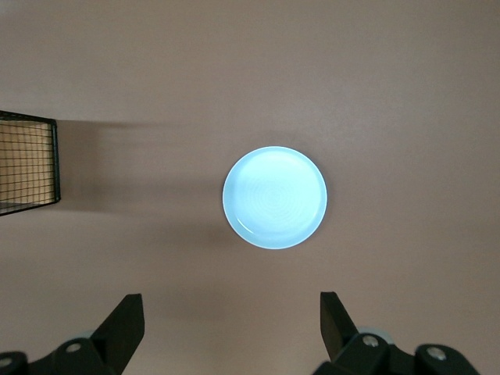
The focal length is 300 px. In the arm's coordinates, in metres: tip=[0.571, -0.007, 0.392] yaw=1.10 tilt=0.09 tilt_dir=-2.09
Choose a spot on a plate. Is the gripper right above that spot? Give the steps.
Plate: pixel (275, 187)
Going straight down, the gripper lands at: (263, 197)
Error right in the picture ≈ 0.021 m
Error up in the picture ≈ 0.018 m
Picture right, in the arm's axes = (cos(yaw), sin(yaw)) = (cos(1.10), sin(1.10)) = (0.454, 0.891)
Picture up, in the arm's axes = (-sin(yaw), cos(yaw)) = (-0.891, 0.454)
Move = error right × picture right + error up × picture up = 0.021 × (0.454, 0.891) + 0.018 × (-0.891, 0.454) = (-0.007, 0.027) m
Target = tip + move = (0.571, -0.007) + (-0.007, 0.027) = (0.564, 0.020) m
Distance to move = √((-0.007)² + 0.027²) = 0.028 m
Lined up (within 0.02 m)? 0.028 ≥ 0.02, so no
